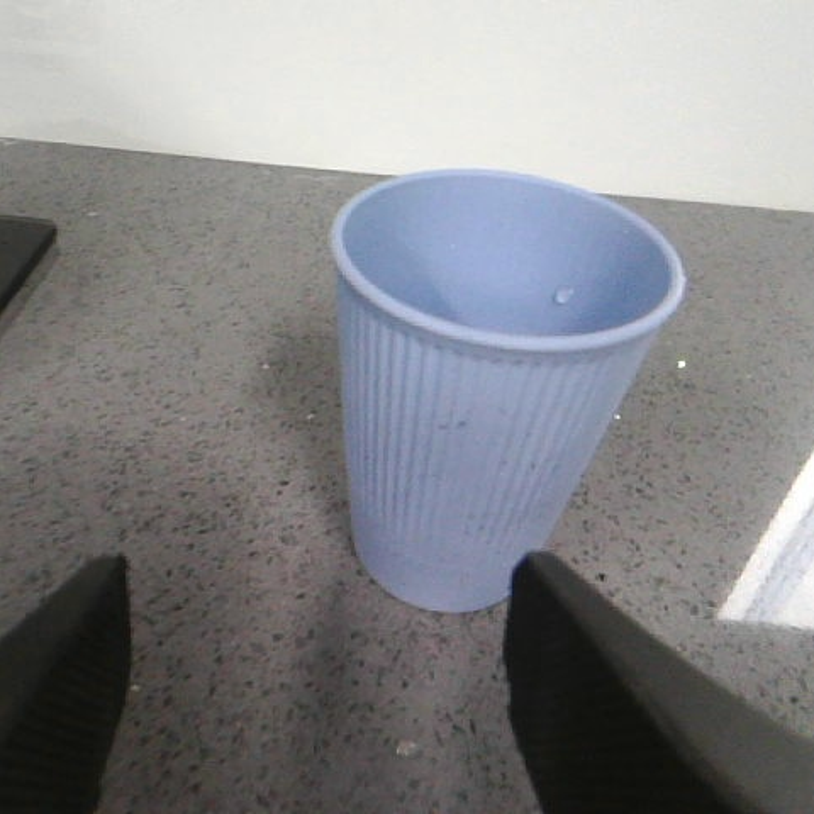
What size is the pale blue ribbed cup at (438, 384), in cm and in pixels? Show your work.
Real size ~ 11.3 cm
Endpoints: (354, 536), (551, 182)
Size in pixels = sqrt((551 - 354)**2 + (536 - 182)**2) = 405 px
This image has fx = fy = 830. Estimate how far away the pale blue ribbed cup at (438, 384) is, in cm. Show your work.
Depth = focal length * real size / size in pixels = 830 * 11.3 / 405 = 23.2 cm
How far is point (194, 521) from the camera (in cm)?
26.4
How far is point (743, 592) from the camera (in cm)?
25.6
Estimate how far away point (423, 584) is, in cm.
23.4
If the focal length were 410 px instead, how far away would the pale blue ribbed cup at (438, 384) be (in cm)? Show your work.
Depth = focal length * real size / size in pixels = 410 * 11.3 / 405 = 11.4 cm
